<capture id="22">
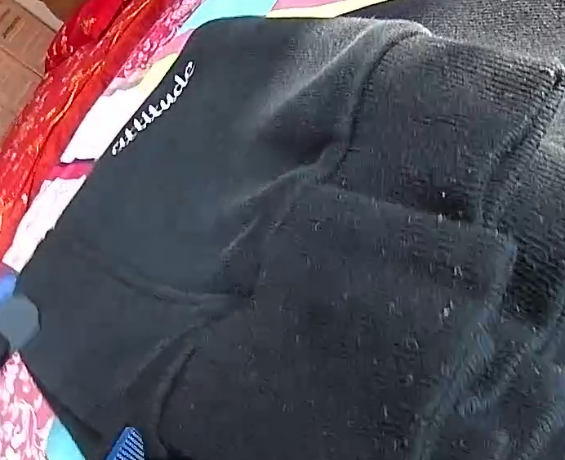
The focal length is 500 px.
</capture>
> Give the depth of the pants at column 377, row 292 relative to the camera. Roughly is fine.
0.12 meters.
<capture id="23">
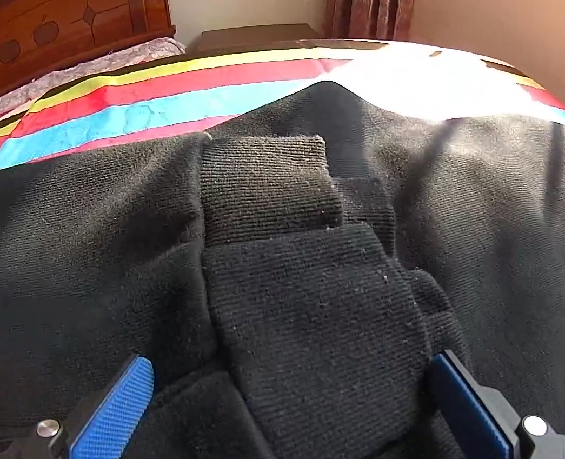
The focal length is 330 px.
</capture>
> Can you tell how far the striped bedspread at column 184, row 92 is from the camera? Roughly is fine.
0.30 meters.
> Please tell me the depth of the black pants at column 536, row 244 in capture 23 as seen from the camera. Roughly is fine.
0.14 meters.
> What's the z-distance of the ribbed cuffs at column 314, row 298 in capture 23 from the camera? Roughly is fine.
0.10 meters.
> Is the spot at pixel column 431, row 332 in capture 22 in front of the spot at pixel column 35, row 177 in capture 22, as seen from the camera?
Yes.
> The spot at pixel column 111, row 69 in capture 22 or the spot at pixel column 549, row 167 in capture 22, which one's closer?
The spot at pixel column 549, row 167 in capture 22.
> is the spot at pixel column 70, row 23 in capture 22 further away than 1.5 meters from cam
Yes.
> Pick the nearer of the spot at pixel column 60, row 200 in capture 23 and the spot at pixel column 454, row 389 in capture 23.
The spot at pixel column 454, row 389 in capture 23.
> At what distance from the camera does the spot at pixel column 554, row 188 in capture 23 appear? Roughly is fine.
0.17 meters.
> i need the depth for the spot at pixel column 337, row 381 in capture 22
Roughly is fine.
0.12 meters.
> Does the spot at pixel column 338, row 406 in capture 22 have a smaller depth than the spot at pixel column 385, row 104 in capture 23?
Yes.
